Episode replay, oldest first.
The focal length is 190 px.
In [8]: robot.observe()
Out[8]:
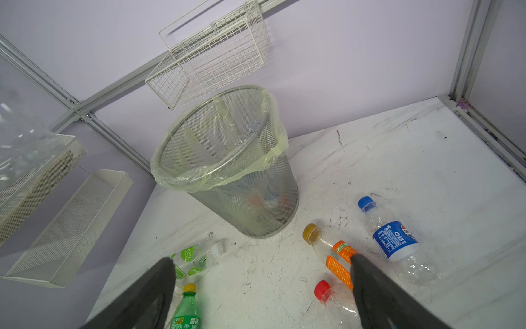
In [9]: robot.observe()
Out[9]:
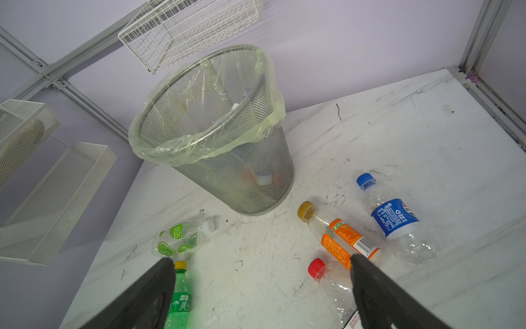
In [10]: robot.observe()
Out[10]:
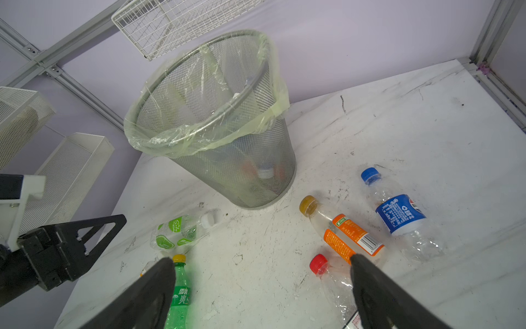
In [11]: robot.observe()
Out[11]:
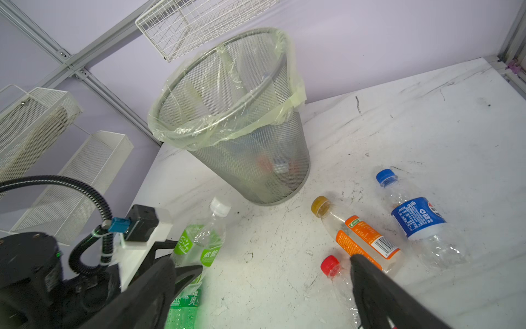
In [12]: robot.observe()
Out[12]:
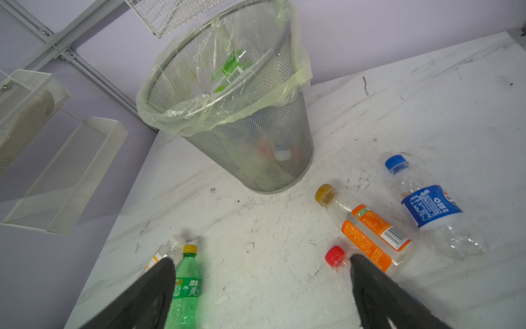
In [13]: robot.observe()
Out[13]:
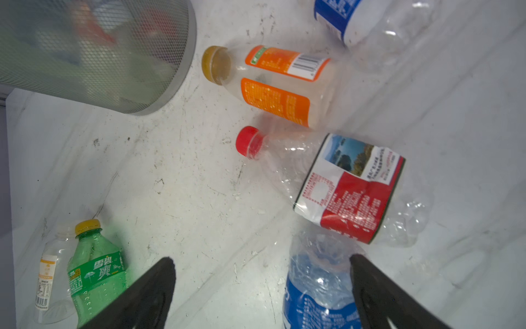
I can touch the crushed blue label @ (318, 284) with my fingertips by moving 4 cm right, 5 cm down and 2 cm forward.
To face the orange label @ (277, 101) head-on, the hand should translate 2 cm right and 6 cm up.
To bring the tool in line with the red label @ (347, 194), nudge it right.
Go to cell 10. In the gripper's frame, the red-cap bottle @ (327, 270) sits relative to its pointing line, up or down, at 21 cm down.
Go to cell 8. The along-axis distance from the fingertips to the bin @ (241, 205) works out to 22 cm.
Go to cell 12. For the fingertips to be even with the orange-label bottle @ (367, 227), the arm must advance 14 cm.
